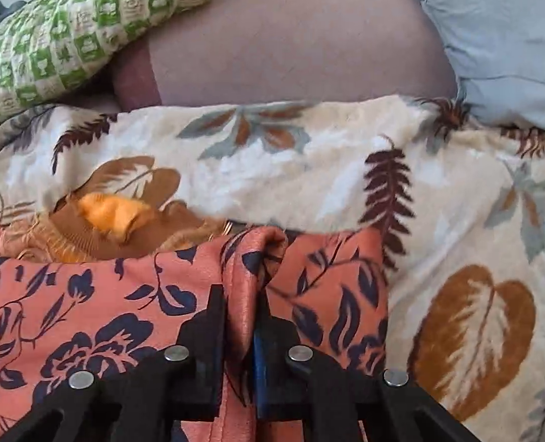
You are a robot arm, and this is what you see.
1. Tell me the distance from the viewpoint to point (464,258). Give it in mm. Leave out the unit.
235
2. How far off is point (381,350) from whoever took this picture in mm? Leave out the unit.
167
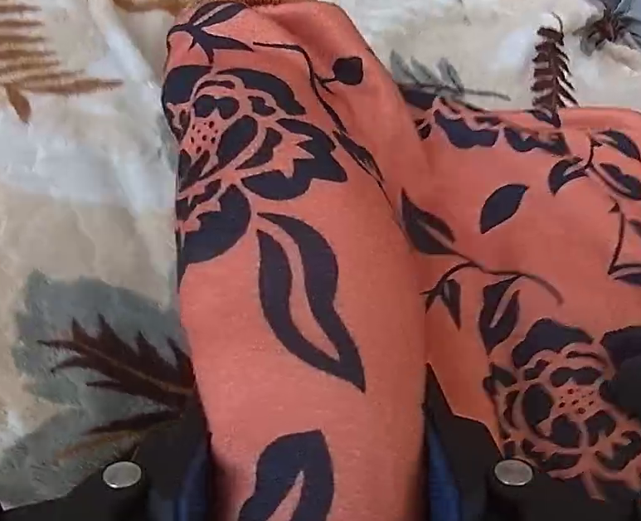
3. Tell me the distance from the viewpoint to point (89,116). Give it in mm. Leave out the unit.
219
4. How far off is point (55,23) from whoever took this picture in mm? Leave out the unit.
243
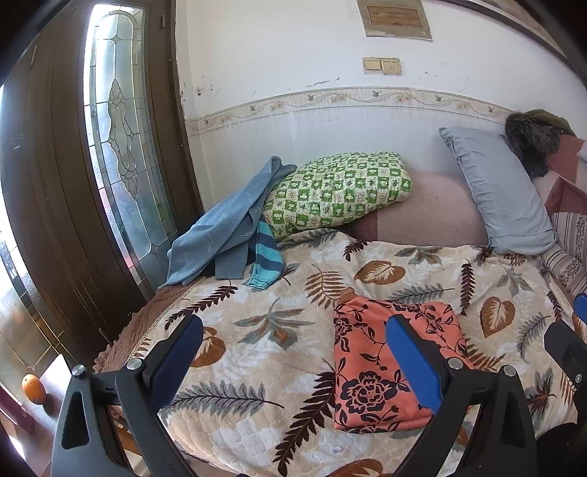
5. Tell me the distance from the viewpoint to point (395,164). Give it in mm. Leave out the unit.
688
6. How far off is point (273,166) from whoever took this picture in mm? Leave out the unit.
794
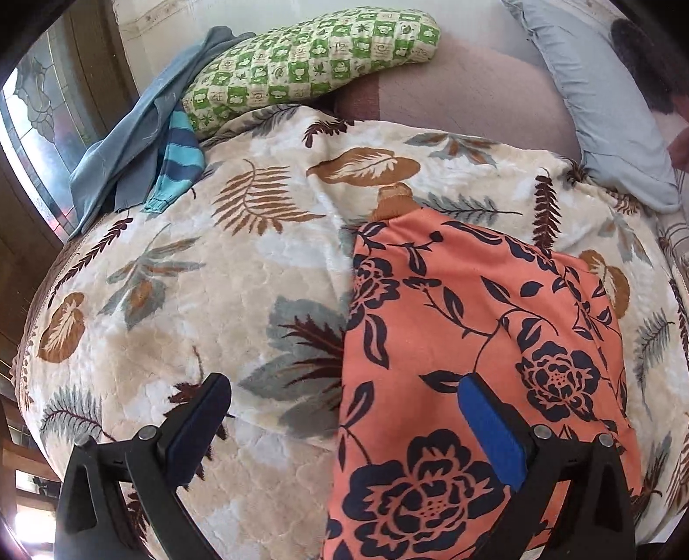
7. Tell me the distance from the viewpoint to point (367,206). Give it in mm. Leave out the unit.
306
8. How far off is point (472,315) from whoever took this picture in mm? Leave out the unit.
164
